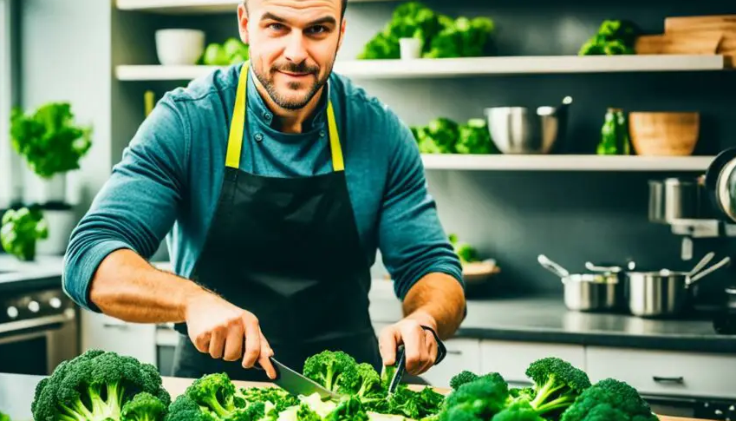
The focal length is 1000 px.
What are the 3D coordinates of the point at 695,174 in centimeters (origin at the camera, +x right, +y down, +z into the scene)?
(124, -14, 379)

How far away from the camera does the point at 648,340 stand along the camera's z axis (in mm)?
3156

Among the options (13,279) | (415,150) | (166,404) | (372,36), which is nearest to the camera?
(166,404)

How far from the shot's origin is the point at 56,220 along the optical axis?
4420 millimetres

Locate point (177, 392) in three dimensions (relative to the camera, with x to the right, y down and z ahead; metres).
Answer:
(-0.38, 0.36, 1.98)

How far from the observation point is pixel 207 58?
415 centimetres

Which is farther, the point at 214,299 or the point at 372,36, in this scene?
the point at 372,36

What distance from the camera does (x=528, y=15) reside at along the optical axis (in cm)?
401

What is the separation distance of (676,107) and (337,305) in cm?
197

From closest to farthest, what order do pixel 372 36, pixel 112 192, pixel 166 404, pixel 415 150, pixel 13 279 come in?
pixel 166 404, pixel 112 192, pixel 415 150, pixel 13 279, pixel 372 36

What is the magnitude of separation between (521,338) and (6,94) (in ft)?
8.76

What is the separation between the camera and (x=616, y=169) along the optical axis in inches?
144

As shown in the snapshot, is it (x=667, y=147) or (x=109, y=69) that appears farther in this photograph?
(x=109, y=69)

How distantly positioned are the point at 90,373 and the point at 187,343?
2.38ft

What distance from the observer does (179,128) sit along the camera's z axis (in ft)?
7.73

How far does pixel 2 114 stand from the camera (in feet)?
14.9

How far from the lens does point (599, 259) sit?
4.01m

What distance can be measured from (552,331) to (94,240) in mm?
1691

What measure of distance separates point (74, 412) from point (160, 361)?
2.17 metres

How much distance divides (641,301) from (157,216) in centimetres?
193

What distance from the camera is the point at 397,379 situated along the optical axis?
1.90 m

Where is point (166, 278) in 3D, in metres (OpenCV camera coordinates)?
(-0.41, 0.14, 1.99)
